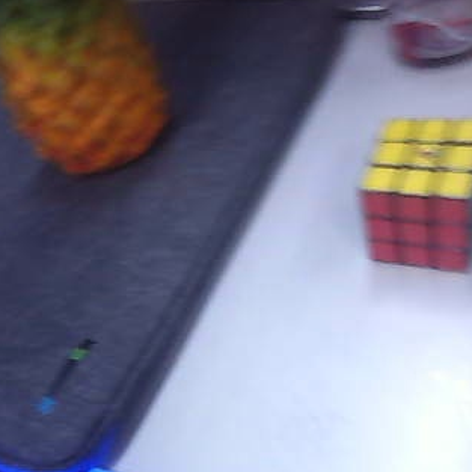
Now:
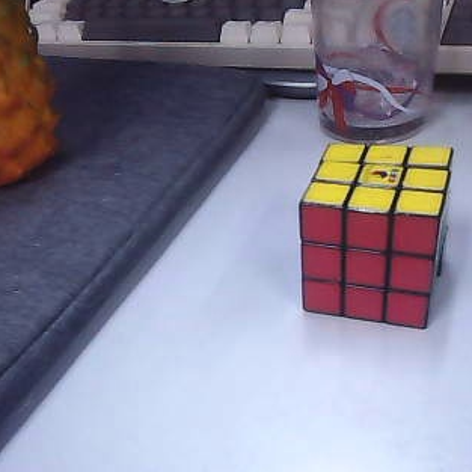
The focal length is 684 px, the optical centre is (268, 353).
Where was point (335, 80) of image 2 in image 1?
[399, 19]
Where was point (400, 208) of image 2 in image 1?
[439, 191]
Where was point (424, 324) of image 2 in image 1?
[465, 270]
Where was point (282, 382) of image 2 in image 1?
[354, 326]
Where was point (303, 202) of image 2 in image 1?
[361, 189]
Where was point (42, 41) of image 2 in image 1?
out of view
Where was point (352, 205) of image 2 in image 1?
[401, 190]
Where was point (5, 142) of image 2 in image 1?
[127, 130]
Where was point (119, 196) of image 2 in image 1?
[220, 166]
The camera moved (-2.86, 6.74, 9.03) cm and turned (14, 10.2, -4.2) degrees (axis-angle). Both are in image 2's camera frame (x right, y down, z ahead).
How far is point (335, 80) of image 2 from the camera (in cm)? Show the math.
Same point in image 1: (399, 19)
Lens distortion: small
Without the rotation = (399, 19) rotated by (-14, -10.2, 4.2) degrees = (286, 217)
Shift in y = 217 - 80 = 137 px
Pixels from centre = 217 - 353 = -136 px
Depth = (focal length * move down - pixels from centre * move ahead) / shift = (684 * 6.74 - (-136) * 9.03) / 137 = (4610.16 - (-1228.08)) / 137 = 5838.24 / 137 = 42.6 cm
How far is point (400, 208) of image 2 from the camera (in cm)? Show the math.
Same point in image 1: (439, 191)
Lens distortion: small
Without the rotation = (439, 191) rotated by (-14, -10.2, 4.2) degrees = (316, 371)
Shift in y = 371 - 208 = 163 px
Pixels from centre = 371 - 353 = 18 px
Depth = (focal length * move down - pixels from centre * move ahead) / shift = (684 * 6.74 - 18 * 9.03) / 163 = (4610.16 - 162.54) / 163 = 4447.62 / 163 = 27.3 cm
